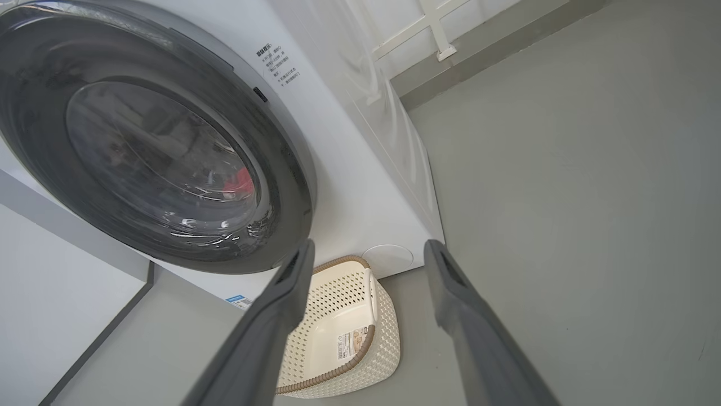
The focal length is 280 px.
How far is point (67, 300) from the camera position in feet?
4.543

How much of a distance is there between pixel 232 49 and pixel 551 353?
1.855ft

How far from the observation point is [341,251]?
1.823 feet

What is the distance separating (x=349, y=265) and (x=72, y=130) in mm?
498

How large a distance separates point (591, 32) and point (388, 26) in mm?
645

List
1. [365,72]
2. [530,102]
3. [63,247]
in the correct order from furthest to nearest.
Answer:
[63,247], [530,102], [365,72]

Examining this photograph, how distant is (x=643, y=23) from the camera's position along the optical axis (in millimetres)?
663

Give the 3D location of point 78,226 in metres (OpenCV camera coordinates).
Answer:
(-1.437, 0.107, 1.351)

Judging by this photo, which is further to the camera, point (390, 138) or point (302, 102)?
point (390, 138)

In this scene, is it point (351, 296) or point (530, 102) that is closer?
point (351, 296)

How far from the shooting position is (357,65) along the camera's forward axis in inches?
18.84

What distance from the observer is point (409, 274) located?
1.967 feet

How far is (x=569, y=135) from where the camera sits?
58.7 centimetres

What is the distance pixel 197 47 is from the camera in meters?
0.281

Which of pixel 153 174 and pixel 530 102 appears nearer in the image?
pixel 153 174

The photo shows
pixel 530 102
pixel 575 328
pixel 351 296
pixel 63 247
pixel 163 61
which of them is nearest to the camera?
pixel 163 61

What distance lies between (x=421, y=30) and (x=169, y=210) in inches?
40.07

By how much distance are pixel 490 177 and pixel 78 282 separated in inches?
77.16

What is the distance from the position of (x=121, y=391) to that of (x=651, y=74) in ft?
5.984

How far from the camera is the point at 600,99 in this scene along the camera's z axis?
1.962ft

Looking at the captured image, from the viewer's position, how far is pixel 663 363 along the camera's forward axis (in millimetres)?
301

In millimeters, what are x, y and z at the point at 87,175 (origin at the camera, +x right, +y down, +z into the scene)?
(-452, -50, 440)

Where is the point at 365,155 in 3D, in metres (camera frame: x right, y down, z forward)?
(0.009, -0.070, 0.391)
